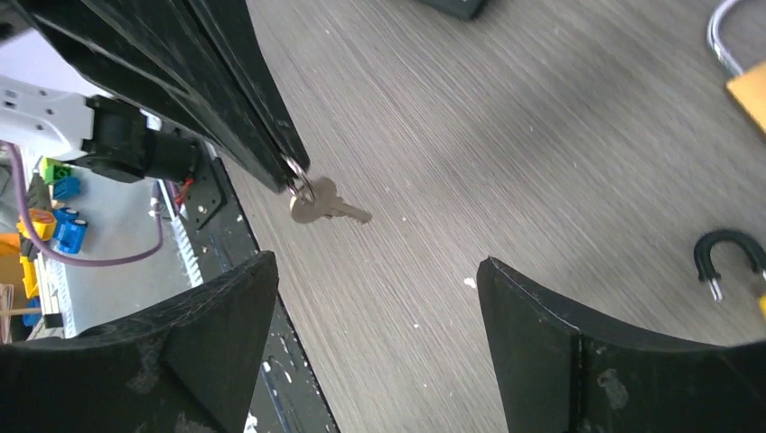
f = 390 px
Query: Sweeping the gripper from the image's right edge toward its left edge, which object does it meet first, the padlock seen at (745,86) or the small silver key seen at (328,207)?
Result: the padlock
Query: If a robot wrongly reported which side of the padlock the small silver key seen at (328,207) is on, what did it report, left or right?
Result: right
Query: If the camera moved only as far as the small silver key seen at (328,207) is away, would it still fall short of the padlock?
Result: yes
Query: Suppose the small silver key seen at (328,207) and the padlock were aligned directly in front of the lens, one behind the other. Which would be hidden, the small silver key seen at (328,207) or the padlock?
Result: the padlock
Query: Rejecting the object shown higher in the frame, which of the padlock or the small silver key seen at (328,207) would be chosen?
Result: the small silver key
